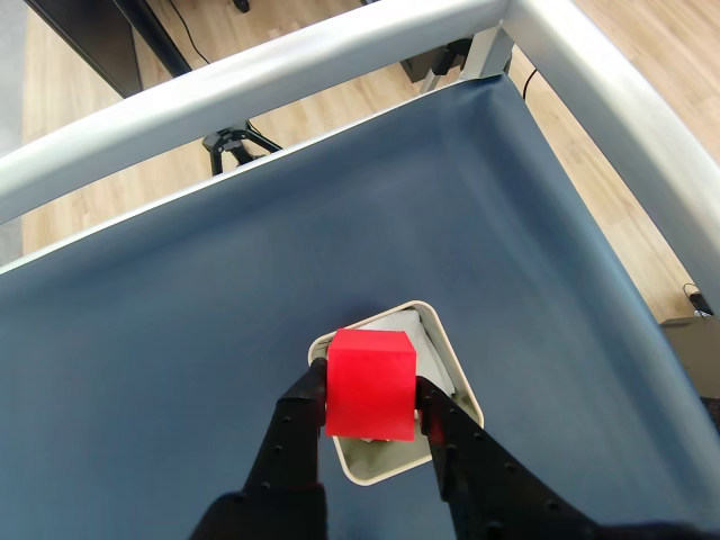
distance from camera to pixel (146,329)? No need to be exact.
About 24 cm.

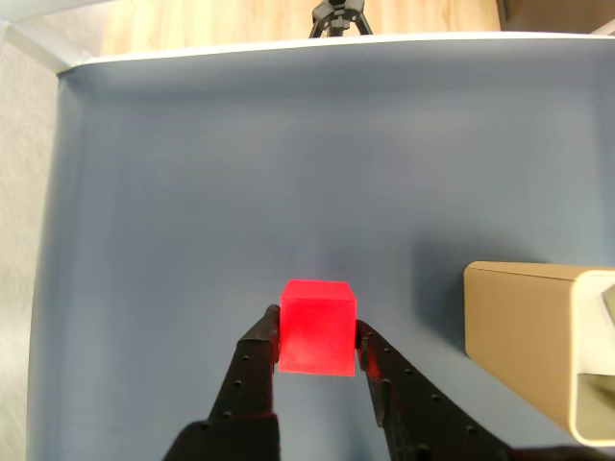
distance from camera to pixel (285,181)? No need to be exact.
About 21 cm.

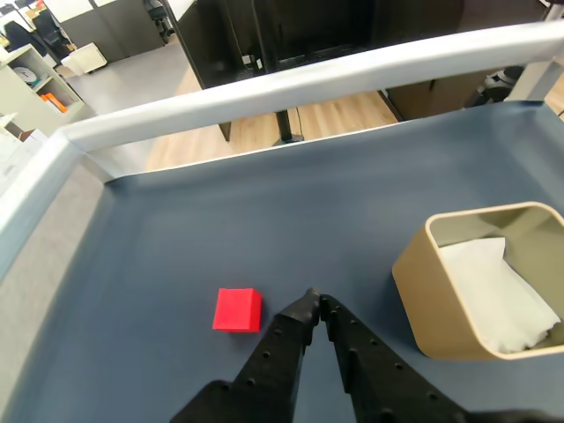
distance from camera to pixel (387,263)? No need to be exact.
About 26 cm.

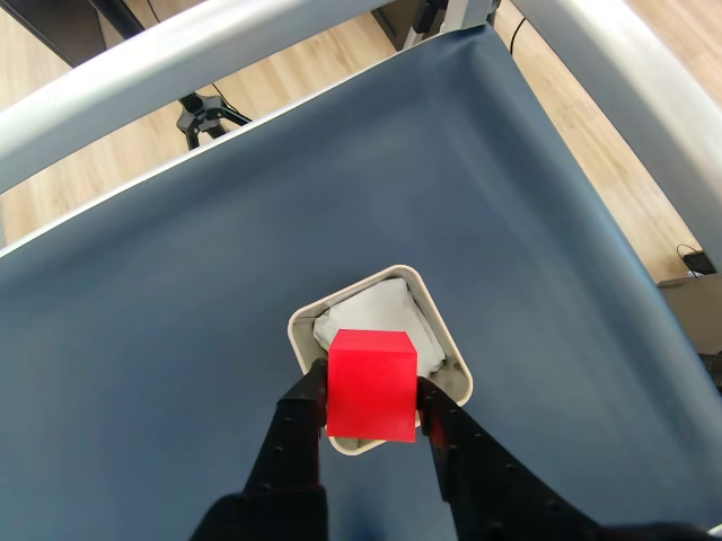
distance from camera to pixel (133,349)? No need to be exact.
About 21 cm.

